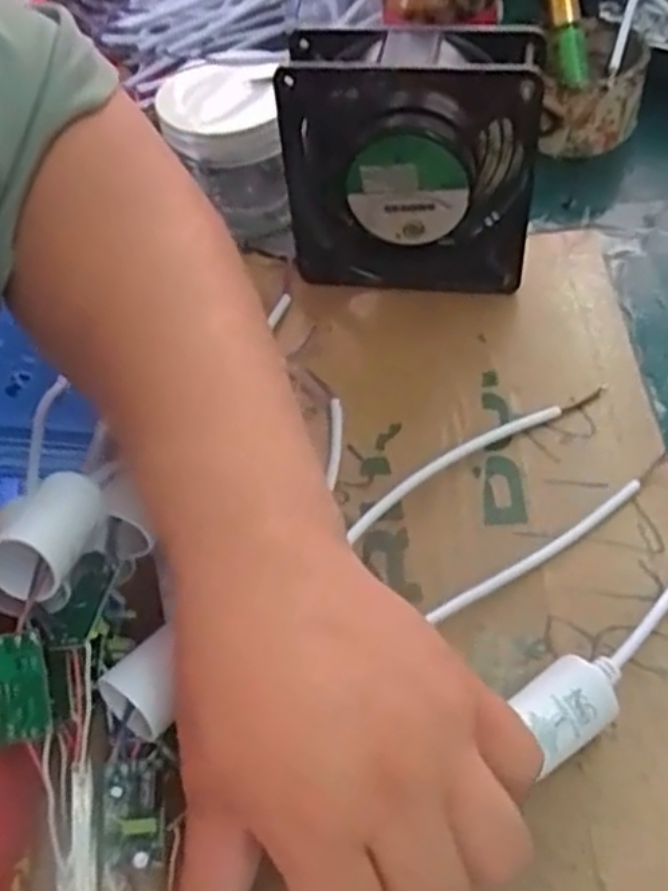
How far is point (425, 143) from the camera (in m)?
0.410
